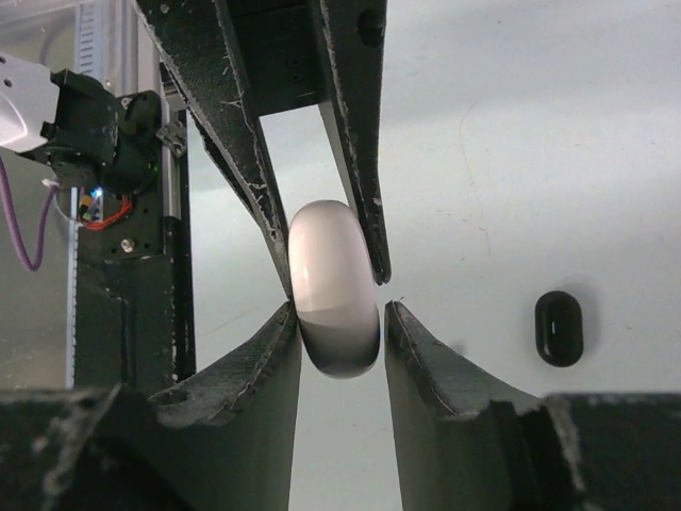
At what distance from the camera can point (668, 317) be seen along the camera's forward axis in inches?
15.83

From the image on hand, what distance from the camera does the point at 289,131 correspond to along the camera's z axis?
0.506 m

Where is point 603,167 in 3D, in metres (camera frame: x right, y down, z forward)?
(0.255, -0.085, 0.438)

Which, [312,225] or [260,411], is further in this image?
[312,225]

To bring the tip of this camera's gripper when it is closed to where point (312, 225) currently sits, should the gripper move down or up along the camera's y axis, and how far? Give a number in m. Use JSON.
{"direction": "up", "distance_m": 0.026}

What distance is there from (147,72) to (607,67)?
0.513 m

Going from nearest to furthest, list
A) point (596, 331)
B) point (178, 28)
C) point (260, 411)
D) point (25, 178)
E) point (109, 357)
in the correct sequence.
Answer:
point (260, 411) → point (178, 28) → point (596, 331) → point (109, 357) → point (25, 178)

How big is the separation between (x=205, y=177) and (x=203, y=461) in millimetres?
495

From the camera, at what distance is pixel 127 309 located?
19.54 inches

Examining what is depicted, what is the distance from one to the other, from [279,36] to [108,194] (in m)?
0.435

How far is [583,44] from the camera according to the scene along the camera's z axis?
46.6 centimetres

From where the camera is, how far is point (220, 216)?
1.646 feet

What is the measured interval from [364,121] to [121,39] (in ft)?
1.856

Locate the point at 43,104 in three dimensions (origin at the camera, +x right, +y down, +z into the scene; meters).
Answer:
(-0.244, -0.123, 0.375)

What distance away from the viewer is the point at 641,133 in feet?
1.436

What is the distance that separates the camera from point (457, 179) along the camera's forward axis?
18.18 inches

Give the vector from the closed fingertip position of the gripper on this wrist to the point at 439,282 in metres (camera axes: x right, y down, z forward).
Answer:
(0.095, 0.009, 0.296)

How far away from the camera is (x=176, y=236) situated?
0.506 m

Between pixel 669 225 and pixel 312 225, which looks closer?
pixel 312 225

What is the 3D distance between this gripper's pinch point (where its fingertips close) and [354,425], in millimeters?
319

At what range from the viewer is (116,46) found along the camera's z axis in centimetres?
56.9

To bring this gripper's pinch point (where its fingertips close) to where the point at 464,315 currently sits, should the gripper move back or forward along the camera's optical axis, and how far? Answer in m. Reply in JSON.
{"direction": "forward", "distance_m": 0.285}

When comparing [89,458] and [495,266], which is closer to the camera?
[89,458]

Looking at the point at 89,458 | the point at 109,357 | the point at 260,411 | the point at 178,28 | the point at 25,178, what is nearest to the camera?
the point at 89,458

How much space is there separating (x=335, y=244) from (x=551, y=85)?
1.430 feet

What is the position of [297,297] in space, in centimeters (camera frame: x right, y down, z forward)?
(-1.2, 1.2, 12.8)

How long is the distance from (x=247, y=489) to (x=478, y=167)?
1.443ft
